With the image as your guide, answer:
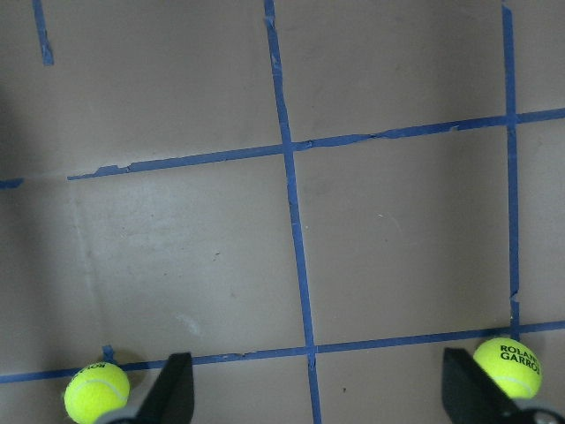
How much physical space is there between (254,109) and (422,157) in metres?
0.188

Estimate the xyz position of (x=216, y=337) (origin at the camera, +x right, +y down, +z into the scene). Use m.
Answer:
(-0.081, 0.151, 0.493)

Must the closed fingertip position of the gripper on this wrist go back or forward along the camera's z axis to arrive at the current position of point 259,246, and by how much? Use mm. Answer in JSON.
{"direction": "forward", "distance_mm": 310}

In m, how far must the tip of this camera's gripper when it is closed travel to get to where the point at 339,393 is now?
0.381

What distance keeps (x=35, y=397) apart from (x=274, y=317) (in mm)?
326

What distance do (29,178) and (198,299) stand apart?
0.236 meters

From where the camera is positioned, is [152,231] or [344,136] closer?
[344,136]

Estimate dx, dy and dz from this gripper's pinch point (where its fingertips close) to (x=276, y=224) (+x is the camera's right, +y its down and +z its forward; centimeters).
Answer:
(-2.0, -4.3, 30.4)

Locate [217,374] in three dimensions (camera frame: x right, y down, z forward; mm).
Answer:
(-82, 199, 502)

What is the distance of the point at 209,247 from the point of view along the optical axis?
1.549 feet

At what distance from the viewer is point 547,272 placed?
462 millimetres

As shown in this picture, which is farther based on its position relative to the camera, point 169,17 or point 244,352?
point 244,352

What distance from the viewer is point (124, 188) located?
0.463 meters

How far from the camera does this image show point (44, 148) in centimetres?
45.8

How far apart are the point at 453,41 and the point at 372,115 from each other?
0.109 metres

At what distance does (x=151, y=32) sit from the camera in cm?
43.0

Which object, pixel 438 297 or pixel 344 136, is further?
pixel 438 297

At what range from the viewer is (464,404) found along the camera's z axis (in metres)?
0.127

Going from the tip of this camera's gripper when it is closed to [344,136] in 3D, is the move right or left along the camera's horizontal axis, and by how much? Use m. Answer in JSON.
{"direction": "right", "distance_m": 0.053}

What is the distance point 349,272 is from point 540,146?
0.246 meters

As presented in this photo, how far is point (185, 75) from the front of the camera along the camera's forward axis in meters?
0.437

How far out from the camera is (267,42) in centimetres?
42.8

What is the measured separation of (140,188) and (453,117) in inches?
13.76

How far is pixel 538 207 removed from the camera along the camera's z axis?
449mm

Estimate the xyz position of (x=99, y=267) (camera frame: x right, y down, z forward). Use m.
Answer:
(-0.217, 0.065, 0.482)
